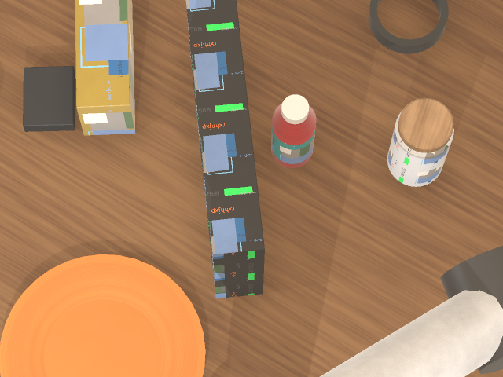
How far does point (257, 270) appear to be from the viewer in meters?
1.867

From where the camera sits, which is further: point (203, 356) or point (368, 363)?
point (203, 356)

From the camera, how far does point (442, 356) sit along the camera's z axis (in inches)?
63.67

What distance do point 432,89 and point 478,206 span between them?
0.499 ft

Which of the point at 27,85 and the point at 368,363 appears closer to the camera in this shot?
the point at 368,363

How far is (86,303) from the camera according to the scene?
1.965 metres

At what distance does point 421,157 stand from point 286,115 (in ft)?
0.512

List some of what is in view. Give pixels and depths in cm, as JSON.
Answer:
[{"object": "jar", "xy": [420, 142], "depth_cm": 188.3}, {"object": "bottle", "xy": [293, 132], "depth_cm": 191.3}]

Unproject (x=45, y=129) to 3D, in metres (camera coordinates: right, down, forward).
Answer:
(-0.240, -0.068, 2.024)

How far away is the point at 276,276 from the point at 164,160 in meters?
0.190

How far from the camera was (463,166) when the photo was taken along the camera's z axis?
6.621 feet

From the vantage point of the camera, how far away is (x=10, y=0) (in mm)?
2078

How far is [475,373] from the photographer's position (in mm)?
1946

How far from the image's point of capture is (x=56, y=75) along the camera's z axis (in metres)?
2.026

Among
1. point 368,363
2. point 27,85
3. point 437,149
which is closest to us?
point 368,363

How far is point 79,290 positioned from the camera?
6.444 feet

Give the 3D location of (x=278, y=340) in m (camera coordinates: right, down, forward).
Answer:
(0.031, 0.172, 1.957)

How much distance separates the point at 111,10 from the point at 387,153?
0.361 meters
